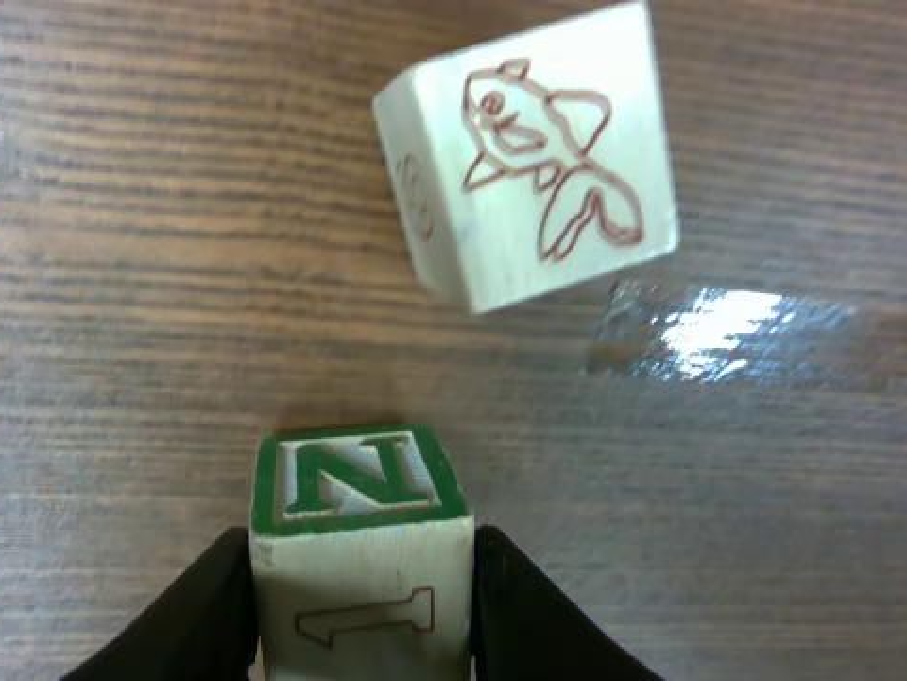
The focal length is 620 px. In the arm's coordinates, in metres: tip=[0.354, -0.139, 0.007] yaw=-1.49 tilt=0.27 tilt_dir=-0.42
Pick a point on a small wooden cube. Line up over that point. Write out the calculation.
Small wooden cube: at (359, 523)
Spot straight below the gripper: (362, 559)
Error right in the image ≈ -0.001 m
Error up in the image ≈ 0.012 m
Image right, in the arm's axes = (cos(yaw), sin(yaw)) = (cos(-1.49), sin(-1.49)) = (0.081, -0.997)
Image up, in the arm's axes = (-sin(yaw), cos(yaw)) = (0.997, 0.081)
Move = error right · image right + error up · image up = -0.001 · (0.081, -0.997) + 0.012 · (0.997, 0.081) = (0.012, 0.002) m
New position = tip + move = (0.354, -0.139) + (0.012, 0.002) = (0.366, -0.137) m
Distance to move = √(0.012² + 0.002²) = 0.012 m
Lined up already (within 0.02 m)? 0.012 < 0.02, so yes
